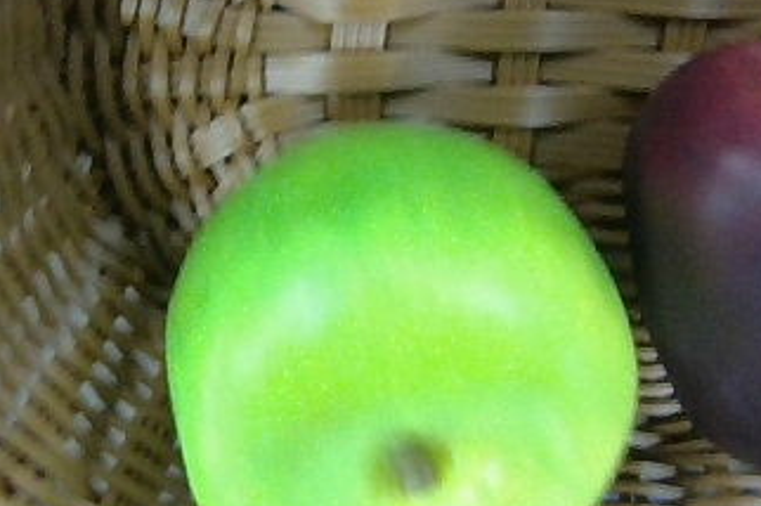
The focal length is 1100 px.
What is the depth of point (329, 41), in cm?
22.4
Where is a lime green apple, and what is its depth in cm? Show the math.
Location: (402, 358)
Edges: (168, 377), (630, 338)
Apparent size = sqrt((630 - 168)**2 + (377 - 338)**2) = 464 px
True size ~ 7.7 cm
Distance from the camera = focal length * true size / apparent size = 1100 * 7.7 / 464 = 18.3 cm
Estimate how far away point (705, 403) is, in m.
0.20
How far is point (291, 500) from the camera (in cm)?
17.6
